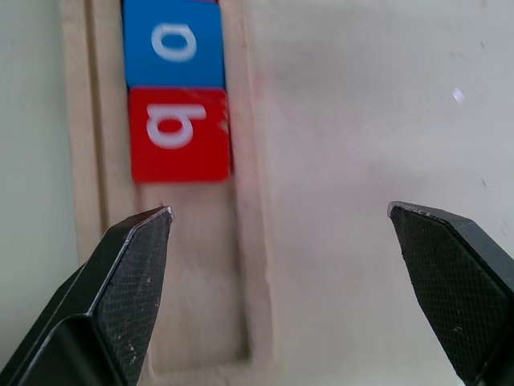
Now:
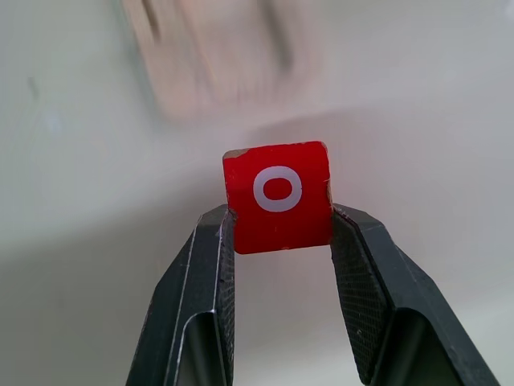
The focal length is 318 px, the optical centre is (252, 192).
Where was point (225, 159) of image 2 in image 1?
moved
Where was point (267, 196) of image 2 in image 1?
moved
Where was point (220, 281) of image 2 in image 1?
on the gripper
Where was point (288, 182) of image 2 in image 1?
moved
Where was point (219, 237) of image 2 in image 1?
on the gripper
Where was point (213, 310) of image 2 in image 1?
on the gripper
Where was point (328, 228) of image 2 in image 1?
on the gripper
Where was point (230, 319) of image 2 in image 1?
on the gripper
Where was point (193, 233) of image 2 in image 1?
on the gripper
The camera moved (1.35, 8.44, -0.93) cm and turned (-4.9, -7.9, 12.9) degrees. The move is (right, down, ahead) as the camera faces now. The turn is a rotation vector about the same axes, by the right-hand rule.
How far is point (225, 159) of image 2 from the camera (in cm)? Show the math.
Same point in image 1: it moved, so can't triangulate
Estimated depth ≈ 9.8 cm
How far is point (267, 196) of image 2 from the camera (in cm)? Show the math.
Same point in image 1: it moved, so can't triangulate
Estimated depth ≈ 9.7 cm
